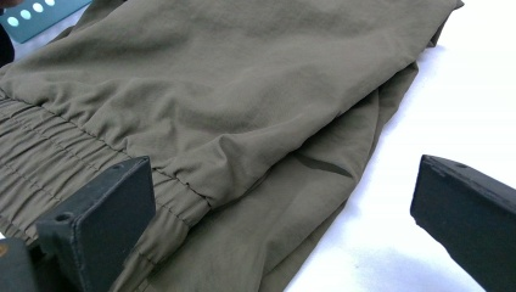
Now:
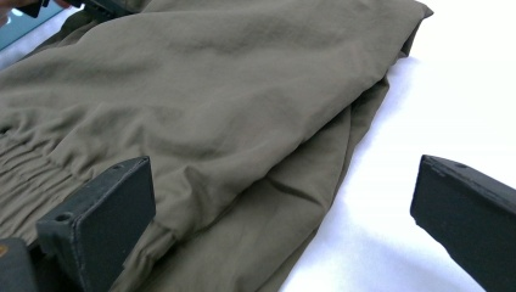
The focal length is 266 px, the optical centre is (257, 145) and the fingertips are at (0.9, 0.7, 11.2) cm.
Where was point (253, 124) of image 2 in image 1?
[287, 99]
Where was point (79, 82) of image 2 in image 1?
[108, 60]
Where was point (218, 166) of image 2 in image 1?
[253, 136]
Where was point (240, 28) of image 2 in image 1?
[272, 13]
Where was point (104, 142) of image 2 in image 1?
[136, 115]
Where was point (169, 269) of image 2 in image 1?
[203, 237]
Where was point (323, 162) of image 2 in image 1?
[353, 137]
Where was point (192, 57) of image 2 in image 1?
[220, 36]
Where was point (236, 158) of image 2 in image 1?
[271, 130]
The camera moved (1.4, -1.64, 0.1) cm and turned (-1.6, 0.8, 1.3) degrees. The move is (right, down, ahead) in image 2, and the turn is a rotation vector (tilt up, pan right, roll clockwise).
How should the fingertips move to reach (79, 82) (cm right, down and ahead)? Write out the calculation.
Same point in image 1: (108, 60)
Lens distortion: small
With the camera's turn undone = (108, 60) rotated by (1.6, -0.8, -1.3) degrees = (100, 55)
Shift in y = 55 − 82 = -27 px
Pixels from centre = 55 − 145 = -90 px
Depth = (focal length × move down − pixels from centre × move ahead) ÷ shift = (266 × (-1.64) − (-90) × 0.1) ÷ (-27) = (-436.24 − (-9)) ÷ (-27) = -427.24 ÷ (-27) = 15.8 cm
Right of the camera = (x − centre x) × depth ÷ focal length = (79 − 257) × 15.8 ÷ 266 = -10.6 cm
Down from the camera = (y − centre y) × depth ÷ focal length = (82 − 145) × 15.8 ÷ 266 = -3.7 cm
From the fingertips = (right, down, depth) − fingertips = (-10.6, -3.7, 15.8) − (0.9, 0.7, 11.2) = (-11.5, -4.4, 4.6) cm
Between the fingers? no
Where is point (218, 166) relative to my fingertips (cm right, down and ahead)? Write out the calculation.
Same point in image 1: (253, 136)
Lens distortion: small
With the camera's turn undone = (253, 136) rotated by (1.6, -0.8, -1.3) degrees = (249, 129)
Shift in y = 129 − 166 = -37 px
Pixels from centre = 129 − 145 = -16 px
Depth = (focal length × move down − pixels from centre × move ahead) ÷ shift = (266 × (-1.64) − (-16) × 0.1) ÷ (-37) = (-436.24 − (-1.6)) ÷ (-37) = -434.64 ÷ (-37) = 11.7 cm
Right of the camera = (x − centre x) × depth ÷ focal length = (218 − 257) × 11.7 ÷ 266 = -1.7 cm
Down from the camera = (y − centre y) × depth ÷ focal length = (166 − 145) × 11.7 ÷ 266 = 0.9 cm
From the fingertips = (right, down, depth) − fingertips = (-1.7, 0.9, 11.7) − (0.9, 0.7, 11.2) = (-2.6, 0.2, 0.5) cm
Between the fingers? maybe
